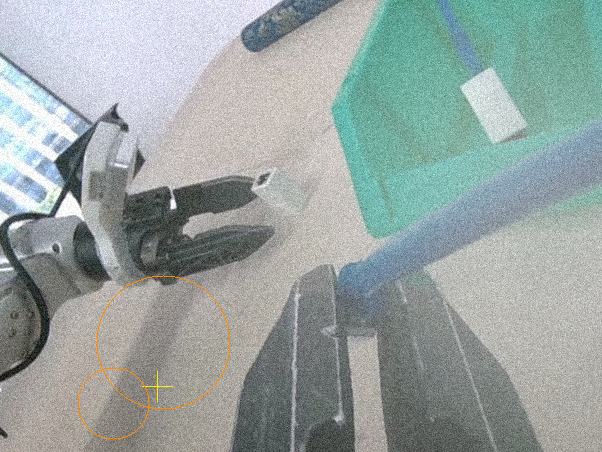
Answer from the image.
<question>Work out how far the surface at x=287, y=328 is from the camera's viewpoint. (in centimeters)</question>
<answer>7.2 cm</answer>
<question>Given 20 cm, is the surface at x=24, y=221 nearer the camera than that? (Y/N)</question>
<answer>N</answer>
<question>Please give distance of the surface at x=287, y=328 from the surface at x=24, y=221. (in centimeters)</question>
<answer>36.4 cm</answer>
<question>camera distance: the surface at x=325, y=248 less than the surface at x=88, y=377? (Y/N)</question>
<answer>Y</answer>
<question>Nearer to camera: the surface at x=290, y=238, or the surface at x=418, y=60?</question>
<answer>the surface at x=418, y=60</answer>
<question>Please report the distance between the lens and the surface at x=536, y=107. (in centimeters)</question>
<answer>23.3 cm</answer>
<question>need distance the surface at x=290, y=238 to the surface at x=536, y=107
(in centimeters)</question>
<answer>17.0 cm</answer>
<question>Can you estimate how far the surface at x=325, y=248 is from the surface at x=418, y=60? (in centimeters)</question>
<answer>12.0 cm</answer>
